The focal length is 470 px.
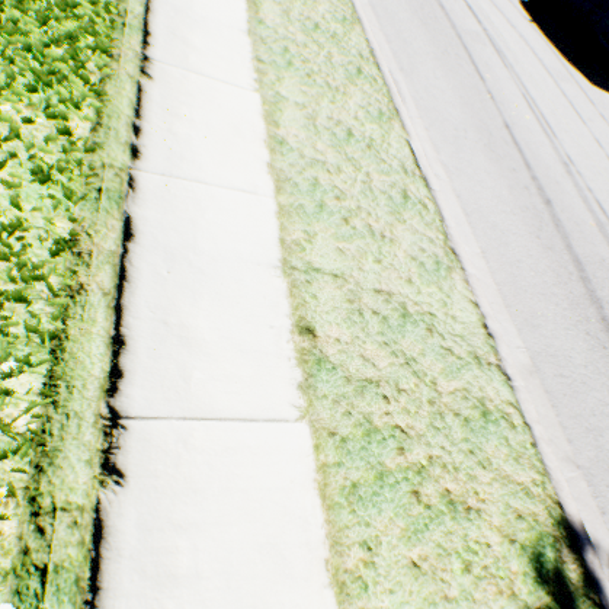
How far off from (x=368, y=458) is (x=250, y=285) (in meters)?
1.58

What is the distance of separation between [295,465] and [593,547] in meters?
2.33

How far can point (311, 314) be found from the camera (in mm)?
3652

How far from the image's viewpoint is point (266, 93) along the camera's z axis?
5.61 metres

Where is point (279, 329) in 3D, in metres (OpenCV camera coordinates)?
(-0.17, 0.20, 3.47)

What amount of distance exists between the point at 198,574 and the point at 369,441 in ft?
4.37

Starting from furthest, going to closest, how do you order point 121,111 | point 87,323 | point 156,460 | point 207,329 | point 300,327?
point 121,111, point 300,327, point 207,329, point 87,323, point 156,460

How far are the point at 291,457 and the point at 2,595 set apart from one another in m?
1.51

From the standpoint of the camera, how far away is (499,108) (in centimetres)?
846

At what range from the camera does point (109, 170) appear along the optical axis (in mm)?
3966

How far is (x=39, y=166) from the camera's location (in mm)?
3816

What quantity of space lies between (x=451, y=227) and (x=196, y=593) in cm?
432

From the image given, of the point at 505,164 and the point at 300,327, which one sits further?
the point at 505,164

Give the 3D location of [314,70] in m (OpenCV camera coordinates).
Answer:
(0.18, -2.96, 6.44)

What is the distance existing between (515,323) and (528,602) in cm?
275

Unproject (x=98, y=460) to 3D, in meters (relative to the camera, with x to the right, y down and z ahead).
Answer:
(-1.08, 0.83, 2.50)

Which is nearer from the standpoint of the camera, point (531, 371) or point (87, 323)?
point (87, 323)

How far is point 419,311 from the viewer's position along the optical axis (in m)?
4.08

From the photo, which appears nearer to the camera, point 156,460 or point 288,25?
point 156,460

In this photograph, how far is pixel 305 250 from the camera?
4.12 m

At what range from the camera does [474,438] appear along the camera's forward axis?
11.0 feet

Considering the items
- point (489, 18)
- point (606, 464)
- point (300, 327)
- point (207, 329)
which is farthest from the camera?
point (489, 18)

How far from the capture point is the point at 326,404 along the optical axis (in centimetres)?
315
